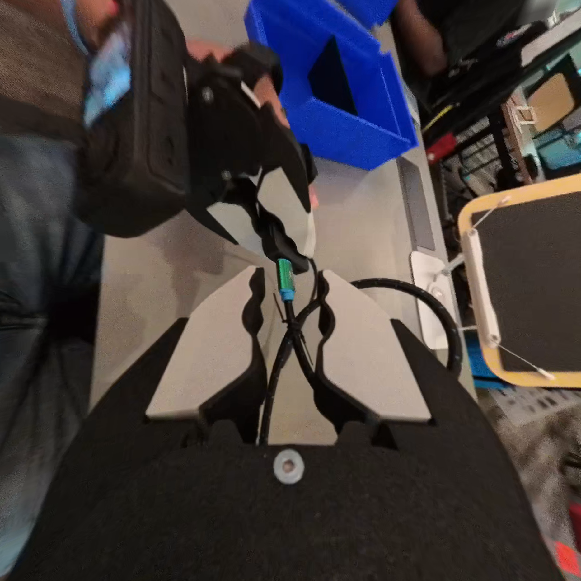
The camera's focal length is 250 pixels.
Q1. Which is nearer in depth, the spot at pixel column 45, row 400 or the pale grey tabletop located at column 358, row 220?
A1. the spot at pixel column 45, row 400

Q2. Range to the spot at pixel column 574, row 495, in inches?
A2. approximately 113.4 inches

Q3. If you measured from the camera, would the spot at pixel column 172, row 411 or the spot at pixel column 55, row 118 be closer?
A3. the spot at pixel column 172, row 411

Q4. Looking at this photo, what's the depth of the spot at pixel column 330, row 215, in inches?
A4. approximately 17.7 inches

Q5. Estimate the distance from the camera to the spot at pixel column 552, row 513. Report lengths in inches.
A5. approximately 95.7 inches

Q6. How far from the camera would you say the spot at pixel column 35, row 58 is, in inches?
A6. approximately 33.2 inches

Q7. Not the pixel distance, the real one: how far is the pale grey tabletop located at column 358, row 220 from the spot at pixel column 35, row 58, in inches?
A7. approximately 48.2 inches

